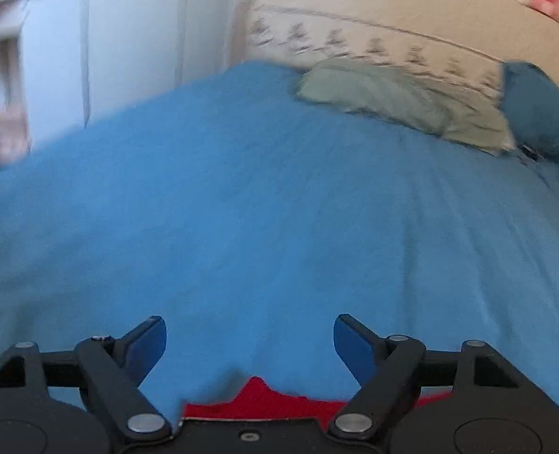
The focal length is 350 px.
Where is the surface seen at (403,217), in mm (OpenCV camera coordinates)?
(164, -14, 443)

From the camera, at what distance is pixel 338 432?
57 mm

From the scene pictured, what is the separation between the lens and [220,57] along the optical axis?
1442 millimetres

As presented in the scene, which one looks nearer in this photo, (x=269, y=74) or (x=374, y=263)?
(x=374, y=263)

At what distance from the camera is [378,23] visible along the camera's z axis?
1.10 m

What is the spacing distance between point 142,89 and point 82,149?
2.088ft

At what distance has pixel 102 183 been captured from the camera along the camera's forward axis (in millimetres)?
384

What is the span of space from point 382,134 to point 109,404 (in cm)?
77.5

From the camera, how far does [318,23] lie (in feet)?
3.88

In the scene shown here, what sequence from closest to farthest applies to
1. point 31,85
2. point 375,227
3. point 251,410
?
point 251,410 < point 375,227 < point 31,85

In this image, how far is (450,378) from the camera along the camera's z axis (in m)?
0.09

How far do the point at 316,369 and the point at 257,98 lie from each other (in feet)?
2.33

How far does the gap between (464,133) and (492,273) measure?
1.896ft

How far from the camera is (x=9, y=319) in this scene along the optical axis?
20.7 cm

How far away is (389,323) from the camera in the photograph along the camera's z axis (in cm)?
28.2

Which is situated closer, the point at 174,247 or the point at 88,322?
the point at 88,322

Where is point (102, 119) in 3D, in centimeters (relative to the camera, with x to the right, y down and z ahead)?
(-31.0, -19.6, 54.4)

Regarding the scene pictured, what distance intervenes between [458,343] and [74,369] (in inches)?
11.69

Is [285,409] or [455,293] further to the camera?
[455,293]

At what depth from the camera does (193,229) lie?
0.35 m

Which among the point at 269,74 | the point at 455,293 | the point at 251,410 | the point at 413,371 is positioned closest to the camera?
the point at 413,371

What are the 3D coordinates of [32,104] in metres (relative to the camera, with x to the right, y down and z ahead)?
(-0.502, -0.262, 0.556)

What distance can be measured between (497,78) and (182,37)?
117.0 centimetres
